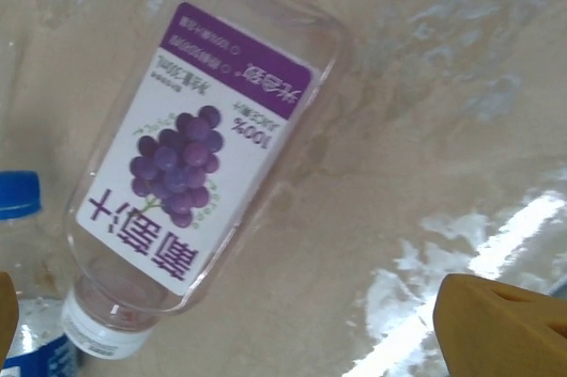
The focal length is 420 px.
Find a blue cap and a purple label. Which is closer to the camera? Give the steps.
Blue cap: pixel (4, 194), depth ≈ 17.9 cm
Purple label: pixel (261, 74), depth ≈ 13.7 cm
Comparison: 13.7 < 17.9
Answer: purple label
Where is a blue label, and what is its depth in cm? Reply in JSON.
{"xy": [43, 374], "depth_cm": 17.6}
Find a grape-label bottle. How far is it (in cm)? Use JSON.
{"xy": [240, 63], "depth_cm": 13.8}
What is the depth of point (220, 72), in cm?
14.1
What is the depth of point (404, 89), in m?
0.16
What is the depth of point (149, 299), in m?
0.16
